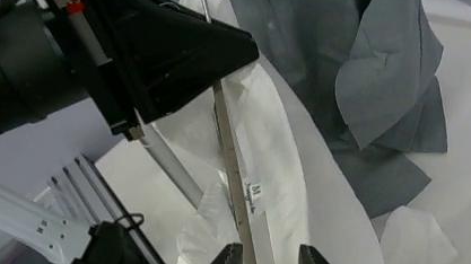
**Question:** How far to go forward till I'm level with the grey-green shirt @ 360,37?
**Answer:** Approx. 324 millimeters.

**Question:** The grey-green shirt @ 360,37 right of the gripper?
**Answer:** yes

